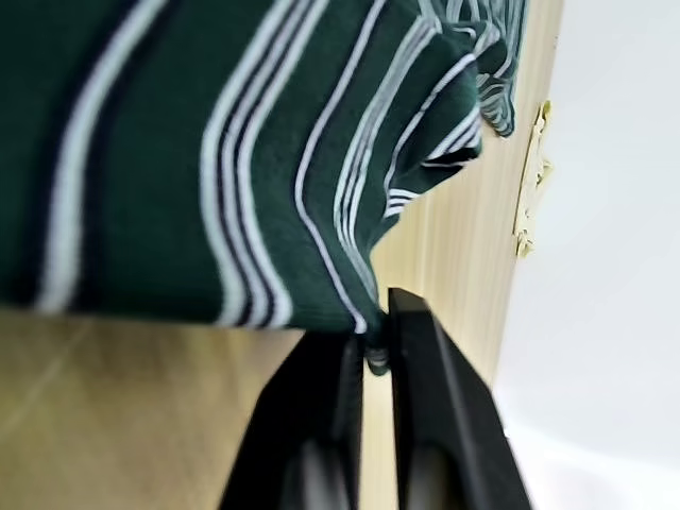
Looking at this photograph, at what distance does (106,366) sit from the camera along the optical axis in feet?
0.245

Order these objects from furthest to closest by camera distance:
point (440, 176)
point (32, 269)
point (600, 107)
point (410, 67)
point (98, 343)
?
point (600, 107) > point (440, 176) > point (410, 67) > point (98, 343) > point (32, 269)

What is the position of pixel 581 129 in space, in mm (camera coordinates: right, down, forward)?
(403, -244, 551)

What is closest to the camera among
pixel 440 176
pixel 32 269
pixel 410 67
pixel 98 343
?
pixel 32 269

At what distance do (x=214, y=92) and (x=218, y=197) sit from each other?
23 millimetres

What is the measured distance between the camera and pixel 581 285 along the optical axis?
630mm

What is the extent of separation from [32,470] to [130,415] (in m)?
0.020

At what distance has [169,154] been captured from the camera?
2.65 inches

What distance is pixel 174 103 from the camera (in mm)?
67

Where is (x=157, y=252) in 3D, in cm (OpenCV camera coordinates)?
(-4.0, -0.4, 6.8)

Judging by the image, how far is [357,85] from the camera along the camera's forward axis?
0.094m

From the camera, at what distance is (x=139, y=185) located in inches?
2.57

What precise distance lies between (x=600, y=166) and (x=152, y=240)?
0.710 meters

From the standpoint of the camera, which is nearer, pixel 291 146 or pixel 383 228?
pixel 291 146

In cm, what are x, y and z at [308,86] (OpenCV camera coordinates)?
(-1.0, -5.0, 8.7)

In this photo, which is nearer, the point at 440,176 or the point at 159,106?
the point at 159,106

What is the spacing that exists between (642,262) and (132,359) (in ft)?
2.491

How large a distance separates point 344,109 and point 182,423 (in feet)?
0.324

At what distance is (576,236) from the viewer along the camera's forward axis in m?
0.605

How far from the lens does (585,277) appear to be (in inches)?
24.48

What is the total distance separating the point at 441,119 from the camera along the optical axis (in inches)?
4.95

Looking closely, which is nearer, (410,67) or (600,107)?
(410,67)
